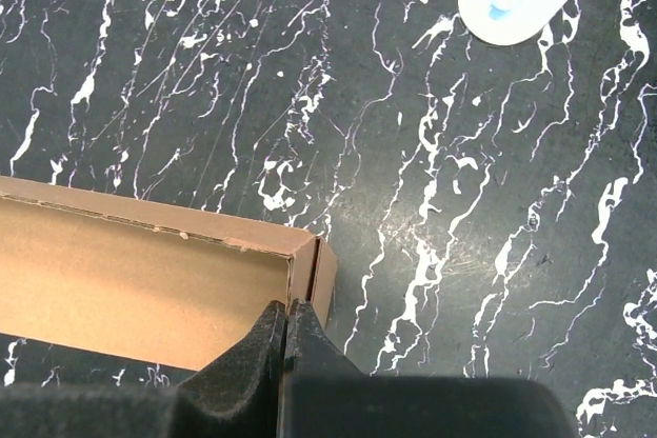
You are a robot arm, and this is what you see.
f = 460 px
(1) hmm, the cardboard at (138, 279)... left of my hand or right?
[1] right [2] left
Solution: [2]
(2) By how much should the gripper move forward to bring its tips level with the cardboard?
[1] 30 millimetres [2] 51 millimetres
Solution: [1]
